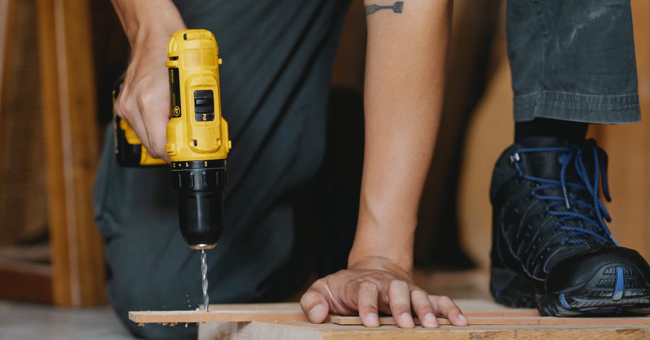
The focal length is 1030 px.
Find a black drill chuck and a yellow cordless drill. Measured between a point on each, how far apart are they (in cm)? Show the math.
Black drill chuck: at (200, 200), depth ≈ 90.1 cm
Yellow cordless drill: at (189, 141), depth ≈ 88.7 cm
Difference across the image ≈ 5.2 cm
Depth difference = 90.1 − 88.7 = 1.4 cm
Straight-line distance = √(difference across the image² + depth difference²) = √(5.2² + 1.4²) = 5.4 cm
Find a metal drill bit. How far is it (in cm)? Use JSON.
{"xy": [204, 278], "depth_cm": 94.1}
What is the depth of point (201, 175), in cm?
89.5
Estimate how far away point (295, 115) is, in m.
1.242
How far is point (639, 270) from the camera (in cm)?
88.4
